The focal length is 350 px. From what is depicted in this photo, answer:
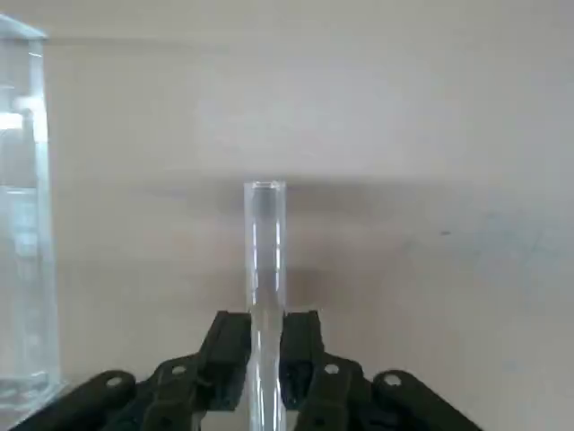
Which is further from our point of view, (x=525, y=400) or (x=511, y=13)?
(x=525, y=400)

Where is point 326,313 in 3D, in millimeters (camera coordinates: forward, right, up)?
(300, 31, -82)

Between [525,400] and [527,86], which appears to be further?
[525,400]

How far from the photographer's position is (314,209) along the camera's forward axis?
11.25 inches

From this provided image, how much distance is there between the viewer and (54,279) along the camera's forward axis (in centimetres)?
30.6

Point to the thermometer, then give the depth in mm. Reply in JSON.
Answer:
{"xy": [266, 260], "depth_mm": 292}

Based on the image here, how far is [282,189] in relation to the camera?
0.930 ft

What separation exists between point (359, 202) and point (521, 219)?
0.133m

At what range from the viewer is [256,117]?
0.903ft

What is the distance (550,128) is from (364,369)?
9.79 inches

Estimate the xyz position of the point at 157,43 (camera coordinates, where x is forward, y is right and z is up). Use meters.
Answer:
(0.269, -0.103, 0.137)

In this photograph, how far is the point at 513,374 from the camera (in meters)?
0.303

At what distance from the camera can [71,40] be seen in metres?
0.271

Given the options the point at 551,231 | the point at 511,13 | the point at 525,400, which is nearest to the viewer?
the point at 511,13

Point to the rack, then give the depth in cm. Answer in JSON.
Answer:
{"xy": [22, 206], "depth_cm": 29.5}

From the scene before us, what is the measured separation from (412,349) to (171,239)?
0.753ft

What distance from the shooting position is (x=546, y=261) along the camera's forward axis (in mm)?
285

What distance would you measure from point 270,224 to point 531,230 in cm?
21.4

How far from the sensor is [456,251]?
28.7 cm
